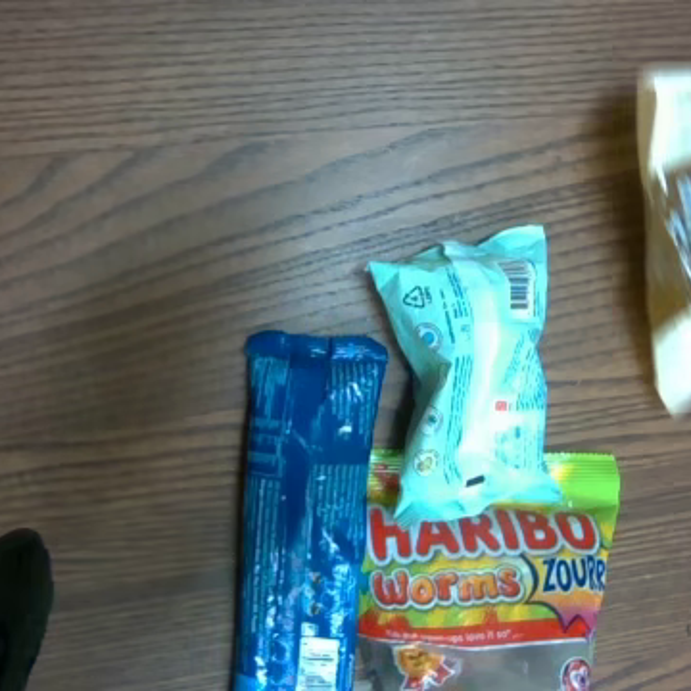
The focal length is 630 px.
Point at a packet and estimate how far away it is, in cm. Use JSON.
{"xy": [463, 294], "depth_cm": 25.9}
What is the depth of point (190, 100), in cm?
27.2
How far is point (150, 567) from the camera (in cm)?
28.7
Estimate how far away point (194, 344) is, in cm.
28.1
